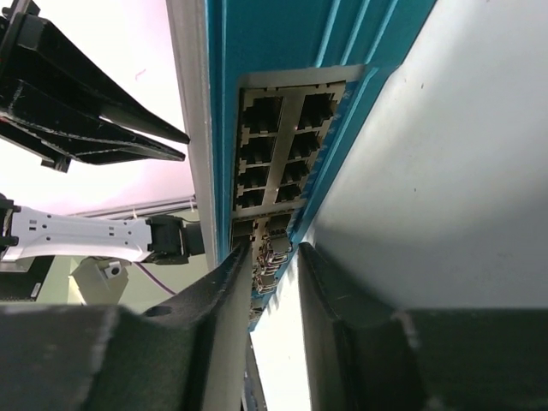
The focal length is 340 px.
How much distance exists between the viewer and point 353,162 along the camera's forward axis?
106 mm

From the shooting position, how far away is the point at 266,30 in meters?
0.059

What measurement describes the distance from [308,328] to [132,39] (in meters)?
0.698

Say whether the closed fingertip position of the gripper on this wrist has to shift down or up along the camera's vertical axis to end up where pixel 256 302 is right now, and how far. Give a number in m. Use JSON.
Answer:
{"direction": "down", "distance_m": 0.056}

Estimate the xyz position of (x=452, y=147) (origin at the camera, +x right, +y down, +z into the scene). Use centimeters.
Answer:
(3.4, -1.2, 6.5)

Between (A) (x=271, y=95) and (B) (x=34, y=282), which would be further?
(B) (x=34, y=282)

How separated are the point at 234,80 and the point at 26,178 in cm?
95.6

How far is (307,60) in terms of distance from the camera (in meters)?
0.067

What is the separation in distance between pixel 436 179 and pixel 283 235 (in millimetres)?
86

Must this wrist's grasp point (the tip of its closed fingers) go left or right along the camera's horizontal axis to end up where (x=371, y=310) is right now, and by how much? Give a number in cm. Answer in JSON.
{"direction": "right", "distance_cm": 2.2}

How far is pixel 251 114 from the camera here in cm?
8.3

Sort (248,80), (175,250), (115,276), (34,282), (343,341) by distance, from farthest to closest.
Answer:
(115,276)
(34,282)
(175,250)
(248,80)
(343,341)

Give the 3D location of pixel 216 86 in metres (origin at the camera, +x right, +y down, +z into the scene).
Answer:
(-0.012, -0.024, 0.068)

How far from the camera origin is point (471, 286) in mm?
66

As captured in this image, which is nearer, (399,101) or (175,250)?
(399,101)

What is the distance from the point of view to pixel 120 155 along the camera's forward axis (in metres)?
0.274

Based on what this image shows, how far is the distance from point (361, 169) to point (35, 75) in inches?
8.65

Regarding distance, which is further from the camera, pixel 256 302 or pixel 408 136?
pixel 256 302

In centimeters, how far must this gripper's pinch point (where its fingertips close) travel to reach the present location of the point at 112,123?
16.2

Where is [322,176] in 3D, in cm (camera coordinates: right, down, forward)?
(1.5, -1.1, 11.7)

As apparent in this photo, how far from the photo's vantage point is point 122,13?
589mm

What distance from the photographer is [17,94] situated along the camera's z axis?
19.3cm

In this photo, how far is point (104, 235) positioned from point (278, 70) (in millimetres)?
547

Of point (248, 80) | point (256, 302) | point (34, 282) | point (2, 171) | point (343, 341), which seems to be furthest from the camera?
point (34, 282)

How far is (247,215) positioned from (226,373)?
6.3 cm

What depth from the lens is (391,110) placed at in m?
0.082

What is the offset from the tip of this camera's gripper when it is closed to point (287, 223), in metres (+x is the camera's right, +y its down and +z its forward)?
(0.005, -0.010, -0.001)
